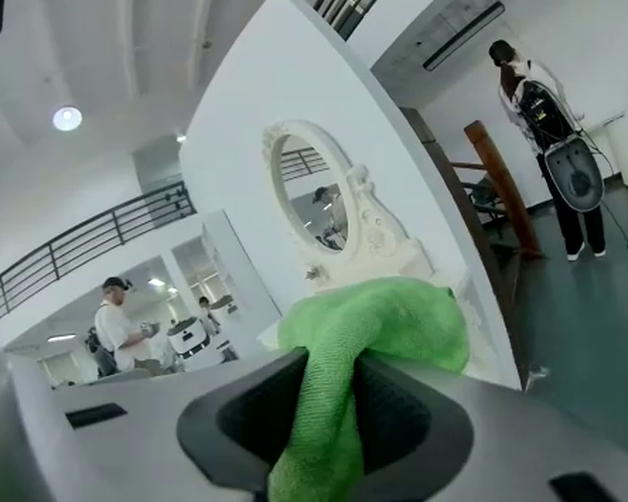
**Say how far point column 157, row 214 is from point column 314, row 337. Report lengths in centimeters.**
499.7 cm

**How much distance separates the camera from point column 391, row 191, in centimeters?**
62.1 cm

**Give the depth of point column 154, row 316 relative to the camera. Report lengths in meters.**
3.250 m

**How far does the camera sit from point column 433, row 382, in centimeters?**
6.3 cm

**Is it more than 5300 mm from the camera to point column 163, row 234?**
No

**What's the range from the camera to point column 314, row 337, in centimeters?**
10.3 cm

